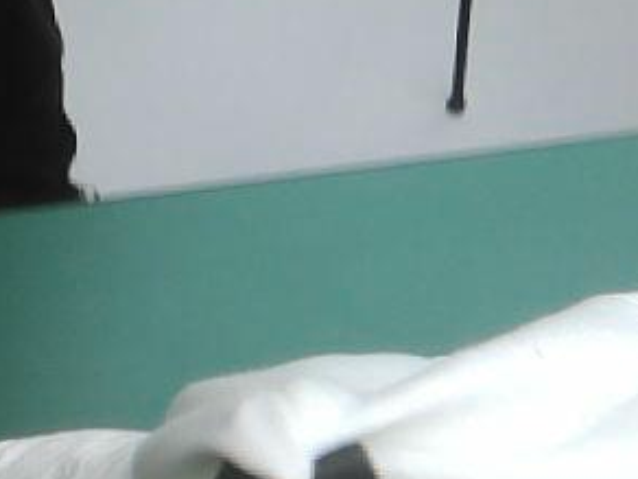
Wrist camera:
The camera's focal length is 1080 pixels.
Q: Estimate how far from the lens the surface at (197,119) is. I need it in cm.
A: 147 cm
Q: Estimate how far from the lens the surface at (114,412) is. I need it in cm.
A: 48 cm
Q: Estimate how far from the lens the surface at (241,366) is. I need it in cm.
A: 51 cm
